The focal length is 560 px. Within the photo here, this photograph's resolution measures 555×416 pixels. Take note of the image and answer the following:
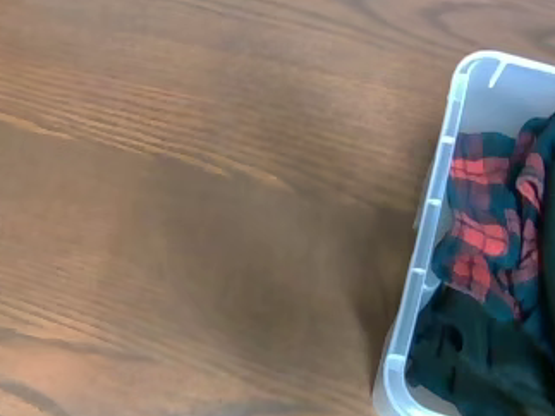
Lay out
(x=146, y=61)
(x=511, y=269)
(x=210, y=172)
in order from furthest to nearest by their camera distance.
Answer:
(x=146, y=61), (x=210, y=172), (x=511, y=269)

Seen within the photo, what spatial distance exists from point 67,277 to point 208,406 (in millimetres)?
164

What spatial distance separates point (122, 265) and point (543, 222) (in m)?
0.32

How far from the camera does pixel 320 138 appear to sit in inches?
21.57

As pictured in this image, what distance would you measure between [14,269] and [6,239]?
3.1 centimetres

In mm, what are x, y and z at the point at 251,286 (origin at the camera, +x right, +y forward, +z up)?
(-23, 475, -67)

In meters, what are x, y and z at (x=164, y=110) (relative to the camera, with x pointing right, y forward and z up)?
(-0.113, 0.552, 0.096)

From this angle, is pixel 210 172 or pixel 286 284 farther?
pixel 210 172

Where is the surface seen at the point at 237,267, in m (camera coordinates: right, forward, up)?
(-0.035, 0.482, -0.052)

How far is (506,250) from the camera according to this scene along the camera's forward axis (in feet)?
1.20

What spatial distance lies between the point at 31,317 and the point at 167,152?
195 mm

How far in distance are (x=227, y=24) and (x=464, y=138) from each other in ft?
0.96

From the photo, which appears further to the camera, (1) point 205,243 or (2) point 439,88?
(2) point 439,88

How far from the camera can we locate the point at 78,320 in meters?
0.45

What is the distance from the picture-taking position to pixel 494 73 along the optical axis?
1.468 feet

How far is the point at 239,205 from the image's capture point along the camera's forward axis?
509 mm

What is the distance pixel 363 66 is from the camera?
1.938ft

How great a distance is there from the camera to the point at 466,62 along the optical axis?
42.9cm

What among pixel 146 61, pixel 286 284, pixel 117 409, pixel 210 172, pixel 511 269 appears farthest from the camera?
pixel 146 61

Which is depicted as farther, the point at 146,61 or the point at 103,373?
the point at 146,61

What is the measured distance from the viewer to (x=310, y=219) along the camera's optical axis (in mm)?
507

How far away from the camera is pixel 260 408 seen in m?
0.43
